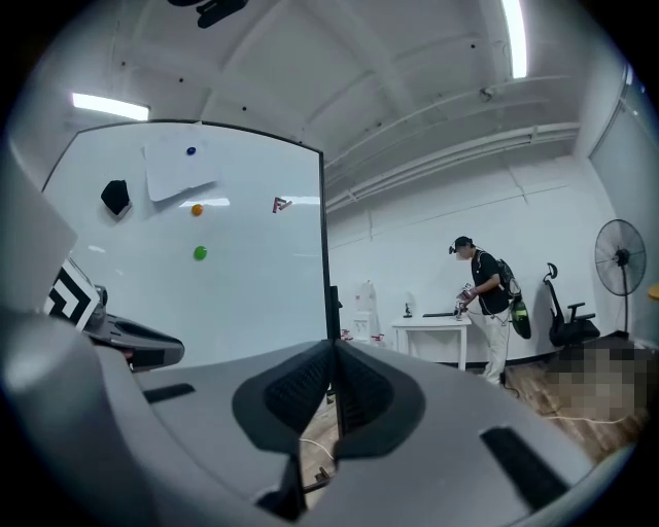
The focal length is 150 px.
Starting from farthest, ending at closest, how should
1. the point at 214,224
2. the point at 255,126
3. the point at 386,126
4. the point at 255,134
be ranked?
the point at 255,126 > the point at 386,126 > the point at 255,134 > the point at 214,224

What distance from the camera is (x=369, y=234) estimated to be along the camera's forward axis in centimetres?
278.7

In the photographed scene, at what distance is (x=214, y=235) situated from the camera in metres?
0.338

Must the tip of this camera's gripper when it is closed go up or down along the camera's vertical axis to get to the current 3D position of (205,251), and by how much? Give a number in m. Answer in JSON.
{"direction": "up", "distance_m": 0.081}

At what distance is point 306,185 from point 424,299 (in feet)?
7.336

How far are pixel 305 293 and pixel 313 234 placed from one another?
19.1 cm

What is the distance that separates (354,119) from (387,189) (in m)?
1.358

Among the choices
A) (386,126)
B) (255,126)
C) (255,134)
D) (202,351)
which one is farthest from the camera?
(255,126)

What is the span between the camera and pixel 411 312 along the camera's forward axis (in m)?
2.132

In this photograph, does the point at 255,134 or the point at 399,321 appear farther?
the point at 399,321

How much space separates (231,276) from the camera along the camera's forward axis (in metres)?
0.343

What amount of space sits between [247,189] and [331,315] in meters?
0.453

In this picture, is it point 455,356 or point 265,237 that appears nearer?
point 265,237

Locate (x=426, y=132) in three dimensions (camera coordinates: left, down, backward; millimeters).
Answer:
(-1535, -2131, -1853)

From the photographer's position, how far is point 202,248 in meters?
0.316

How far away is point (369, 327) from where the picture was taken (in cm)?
219.3

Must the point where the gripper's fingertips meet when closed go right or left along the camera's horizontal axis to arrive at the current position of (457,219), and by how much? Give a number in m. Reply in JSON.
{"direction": "right", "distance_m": 1.800}

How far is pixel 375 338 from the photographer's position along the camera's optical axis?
6.931 feet

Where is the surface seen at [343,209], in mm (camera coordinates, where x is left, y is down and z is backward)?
(-237, -1158, -3256)

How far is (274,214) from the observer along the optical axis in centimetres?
43.7

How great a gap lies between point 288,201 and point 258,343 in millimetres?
422

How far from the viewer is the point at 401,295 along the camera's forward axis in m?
2.272

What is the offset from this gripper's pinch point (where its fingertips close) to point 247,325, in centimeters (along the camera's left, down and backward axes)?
(20.0, 10.1, -23.1)

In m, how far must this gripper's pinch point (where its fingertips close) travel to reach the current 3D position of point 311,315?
0.340

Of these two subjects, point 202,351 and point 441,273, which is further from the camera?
point 441,273

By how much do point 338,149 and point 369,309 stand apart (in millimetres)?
2998

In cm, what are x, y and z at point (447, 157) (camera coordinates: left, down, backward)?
(-154.8, -141.8, -157.6)
